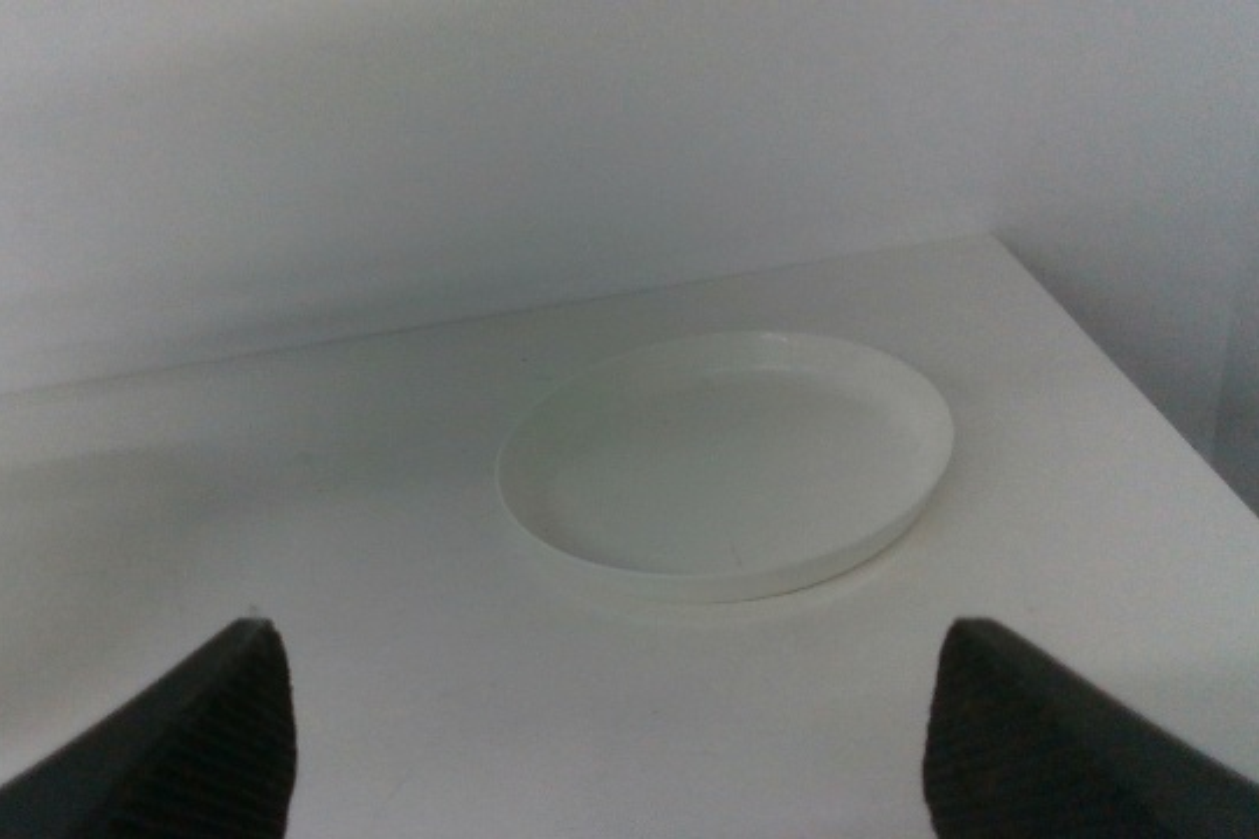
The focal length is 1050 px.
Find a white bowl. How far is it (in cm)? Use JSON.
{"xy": [730, 462], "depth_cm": 44.9}
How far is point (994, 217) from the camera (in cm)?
60.2
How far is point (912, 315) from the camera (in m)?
0.541
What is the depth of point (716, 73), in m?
0.562
